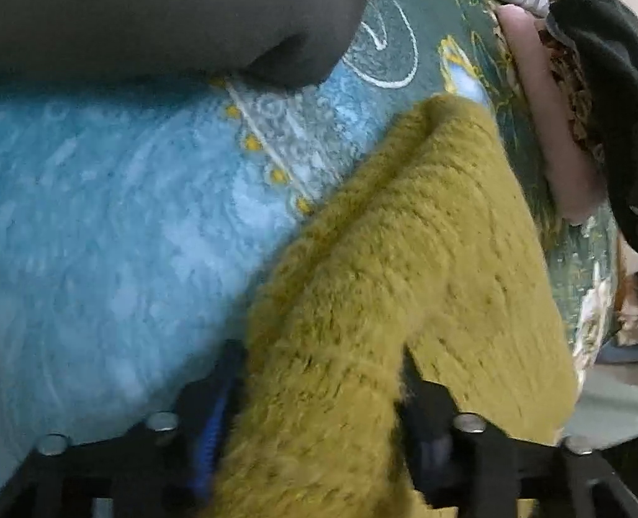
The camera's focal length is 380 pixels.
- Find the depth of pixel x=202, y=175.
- Around 16.2 centimeters
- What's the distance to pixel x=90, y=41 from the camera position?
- Around 9.5 centimeters
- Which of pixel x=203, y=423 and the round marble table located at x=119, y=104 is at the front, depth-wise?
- No round marble table in view, so I can't say.
